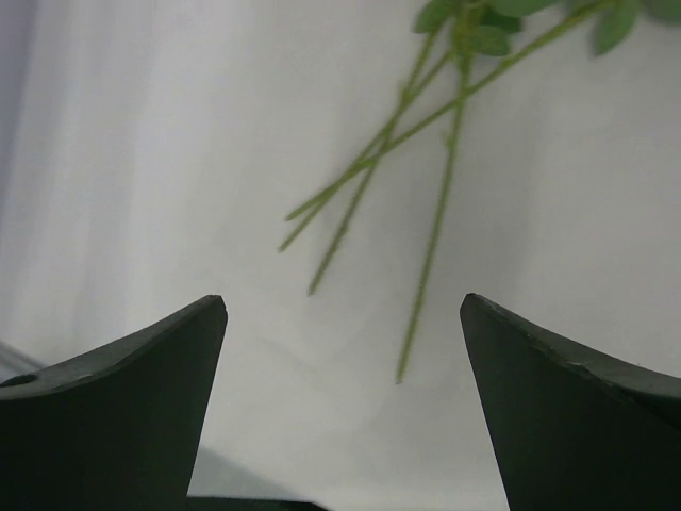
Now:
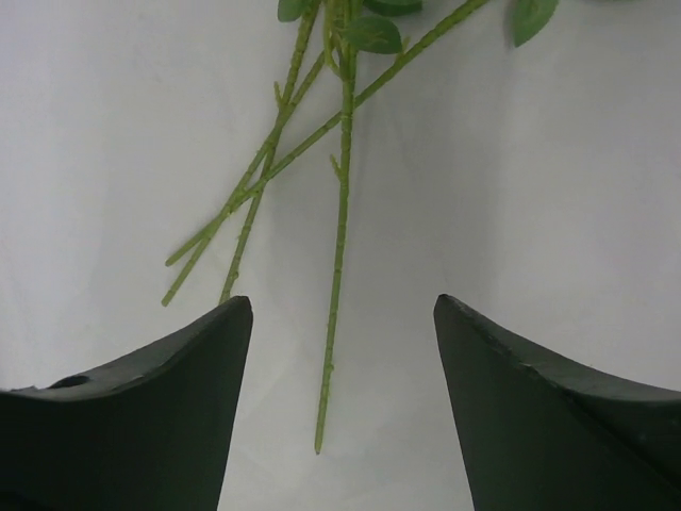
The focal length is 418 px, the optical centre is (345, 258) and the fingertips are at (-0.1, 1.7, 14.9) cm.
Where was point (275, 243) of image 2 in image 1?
[381, 207]
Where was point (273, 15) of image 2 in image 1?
[405, 28]
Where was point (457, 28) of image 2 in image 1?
[551, 43]
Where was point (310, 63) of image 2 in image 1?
[430, 65]
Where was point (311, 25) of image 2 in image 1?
[433, 38]
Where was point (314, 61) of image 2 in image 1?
[434, 63]
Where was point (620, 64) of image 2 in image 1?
out of view
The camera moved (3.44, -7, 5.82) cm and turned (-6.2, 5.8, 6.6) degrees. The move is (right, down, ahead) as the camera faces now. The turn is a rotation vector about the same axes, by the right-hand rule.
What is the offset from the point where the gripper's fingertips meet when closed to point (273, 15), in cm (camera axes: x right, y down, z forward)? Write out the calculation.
In image 1: (405, 28)
Lens distortion: small
Corrected for the turn = (405, 28) rotated by (6.2, -5.8, -6.6) degrees = (334, -36)
Disparity in x = 334 − 273 = 61 px
Pixels from centre = 334 − 345 = -11 px
Depth = (focal length × move right − pixels from centre × move ahead) ÷ disparity = (418 × 3.44 − (-11) × 5.82) ÷ 61 = (1437.92 − (-64.02)) ÷ 61 = 1501.94 ÷ 61 = 24.6 cm
Right of the camera ≈ -4.3 cm
Down from the camera ≈ -14.5 cm
Offset = (right, down, depth) − fingertips = (-4.3, -14.5, 24.6) − (-0.1, 1.7, 14.9) = (-4.2, -16.2, 9.7) cm
Is that point where the fingertips would close? no
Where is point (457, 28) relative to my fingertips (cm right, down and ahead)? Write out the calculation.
In image 1: (551, 43)
Lens distortion: small
Corrected for the turn = (551, 43) rotated by (6.2, -5.8, -6.6) degrees = (484, -28)
Disparity in y = -28 − 28 = -56 px
Pixels from centre = -28 − 258 = -286 px
Depth = (focal length × move down − pixels from centre × move ahead) ÷ disparity = (418 × (-7) − (-286) × 5.82) ÷ (-56) = (-2926 − (-1664.52)) ÷ (-56) = -1261.48 ÷ (-56) = 22.5 cm
Right of the camera ≈ 6.1 cm
Down from the camera ≈ -12.5 cm
Offset = (right, down, depth) − fingertips = (6.1, -12.5, 22.5) − (-0.1, 1.7, 14.9) = (6.2, -14.2, 7.6) cm
Is that point where the fingertips would close? no
